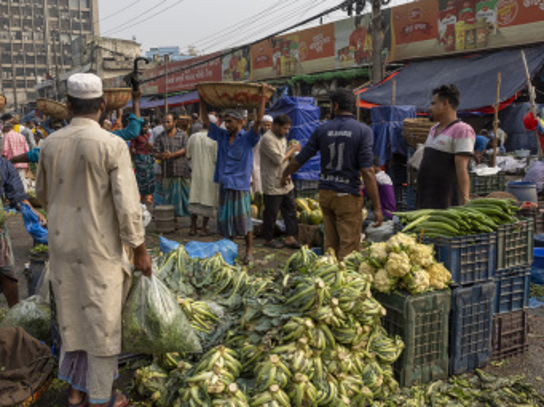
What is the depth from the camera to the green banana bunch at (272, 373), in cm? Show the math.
Edges: (254, 372), (290, 372)
Physical size across the line of sight ≈ 23.1 cm
Apparent size = 290 - 254 = 36 px
Focal length ≈ 520 px
Depth = focal length · physical size / apparent size = 520 · 23.1 / 36 = 333.7 cm
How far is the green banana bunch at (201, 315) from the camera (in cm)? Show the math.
Edges: (178, 296), (207, 333)
Physical size across the line of sight ≈ 35.3 cm
Apparent size = √((207 - 178)² + (333 - 296)²) = 47 px
Depth = focal length · physical size / apparent size = 520 · 35.3 / 47 = 390.6 cm
